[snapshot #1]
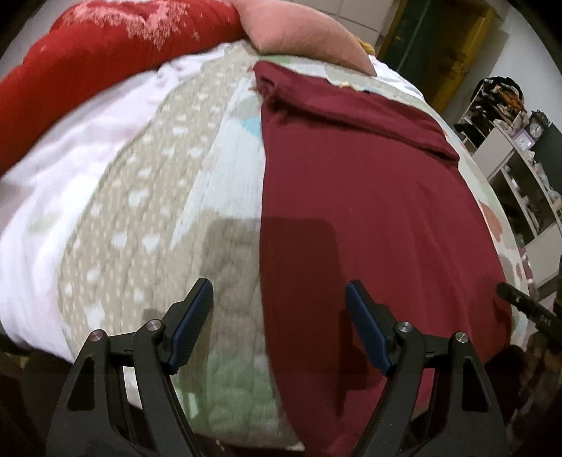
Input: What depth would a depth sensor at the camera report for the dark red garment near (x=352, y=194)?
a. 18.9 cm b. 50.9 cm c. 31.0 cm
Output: a
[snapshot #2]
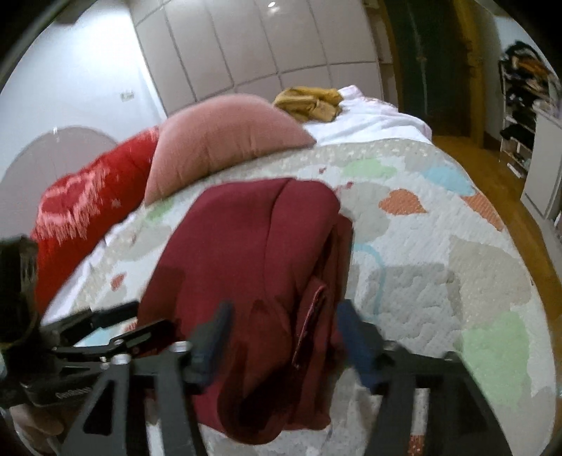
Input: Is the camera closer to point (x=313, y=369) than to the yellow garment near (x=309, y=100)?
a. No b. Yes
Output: b
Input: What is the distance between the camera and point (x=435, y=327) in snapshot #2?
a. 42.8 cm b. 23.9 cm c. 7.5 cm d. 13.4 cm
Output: d
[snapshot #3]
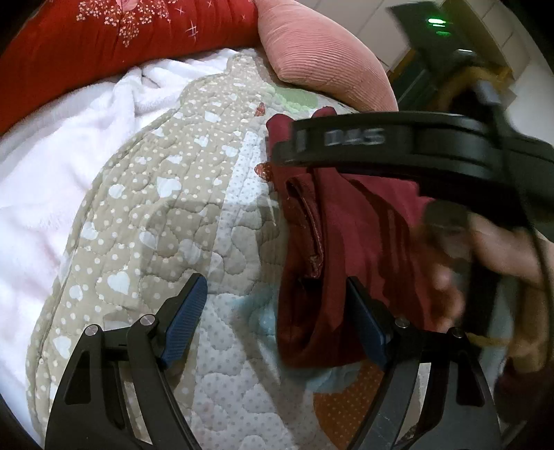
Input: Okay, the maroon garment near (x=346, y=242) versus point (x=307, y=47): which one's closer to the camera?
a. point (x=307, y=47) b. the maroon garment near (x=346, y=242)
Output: b
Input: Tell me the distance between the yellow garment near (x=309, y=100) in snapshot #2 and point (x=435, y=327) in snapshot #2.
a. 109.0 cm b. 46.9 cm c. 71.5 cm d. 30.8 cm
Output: c
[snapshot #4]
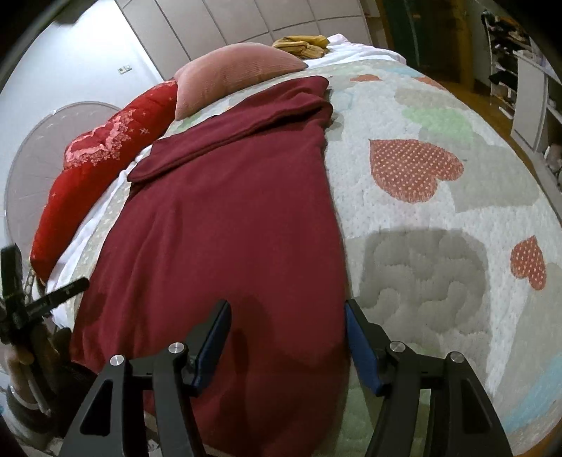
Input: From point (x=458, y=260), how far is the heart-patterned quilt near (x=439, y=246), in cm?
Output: 1.7 cm
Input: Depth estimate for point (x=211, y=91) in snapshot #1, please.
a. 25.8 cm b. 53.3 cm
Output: a
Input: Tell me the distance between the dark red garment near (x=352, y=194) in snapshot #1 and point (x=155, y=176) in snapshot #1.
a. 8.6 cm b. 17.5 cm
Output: b
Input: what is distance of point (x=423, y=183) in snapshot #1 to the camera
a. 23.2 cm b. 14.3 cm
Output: a
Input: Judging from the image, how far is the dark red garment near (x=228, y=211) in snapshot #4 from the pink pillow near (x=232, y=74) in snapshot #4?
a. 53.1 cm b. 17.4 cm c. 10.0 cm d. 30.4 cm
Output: a
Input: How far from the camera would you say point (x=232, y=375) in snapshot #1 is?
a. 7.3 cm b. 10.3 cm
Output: b
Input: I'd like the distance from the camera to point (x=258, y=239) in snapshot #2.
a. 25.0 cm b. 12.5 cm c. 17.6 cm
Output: c
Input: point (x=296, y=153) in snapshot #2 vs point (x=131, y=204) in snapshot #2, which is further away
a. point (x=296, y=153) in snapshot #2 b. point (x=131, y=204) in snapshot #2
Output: b
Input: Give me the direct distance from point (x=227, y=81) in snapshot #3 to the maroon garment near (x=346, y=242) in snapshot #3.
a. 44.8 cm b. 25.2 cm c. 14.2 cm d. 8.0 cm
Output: b
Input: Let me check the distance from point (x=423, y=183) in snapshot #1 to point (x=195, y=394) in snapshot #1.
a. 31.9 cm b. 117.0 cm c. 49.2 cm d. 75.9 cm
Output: a
